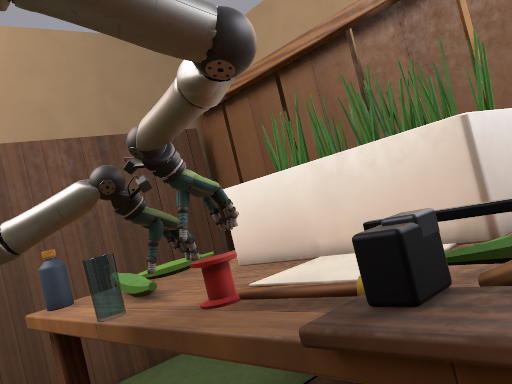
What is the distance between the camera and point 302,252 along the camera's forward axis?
128.3 cm

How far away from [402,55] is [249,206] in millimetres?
1459

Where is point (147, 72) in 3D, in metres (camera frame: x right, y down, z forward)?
(-0.848, -0.934, 3.578)

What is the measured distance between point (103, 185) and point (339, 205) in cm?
57.5

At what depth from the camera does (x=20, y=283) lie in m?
2.62

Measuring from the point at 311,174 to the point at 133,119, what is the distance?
2.50m

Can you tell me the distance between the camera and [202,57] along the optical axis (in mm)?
590

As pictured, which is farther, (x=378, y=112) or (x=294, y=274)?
(x=378, y=112)

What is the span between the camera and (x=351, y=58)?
8.598 feet

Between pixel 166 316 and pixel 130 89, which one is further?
pixel 130 89

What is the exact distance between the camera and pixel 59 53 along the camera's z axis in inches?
124.17

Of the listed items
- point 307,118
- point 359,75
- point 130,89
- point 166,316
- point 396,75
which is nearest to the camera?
point 166,316

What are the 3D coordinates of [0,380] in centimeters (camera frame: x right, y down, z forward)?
(-138.3, 102.0, 247.8)

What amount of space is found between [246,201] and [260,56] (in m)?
2.44

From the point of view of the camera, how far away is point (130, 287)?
133.6 centimetres

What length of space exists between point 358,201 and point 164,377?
213.6cm

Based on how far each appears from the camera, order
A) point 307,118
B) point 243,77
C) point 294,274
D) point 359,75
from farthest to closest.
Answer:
point 243,77 → point 307,118 → point 359,75 → point 294,274

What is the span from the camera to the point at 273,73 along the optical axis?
3.09 meters

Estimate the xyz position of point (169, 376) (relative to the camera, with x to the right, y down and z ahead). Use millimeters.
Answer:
(-521, 1112, 2760)

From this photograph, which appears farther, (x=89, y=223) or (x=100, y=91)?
(x=100, y=91)

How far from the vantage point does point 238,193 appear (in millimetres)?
1451

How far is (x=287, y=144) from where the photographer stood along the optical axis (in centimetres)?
309.6

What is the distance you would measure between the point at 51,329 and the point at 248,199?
2.348ft
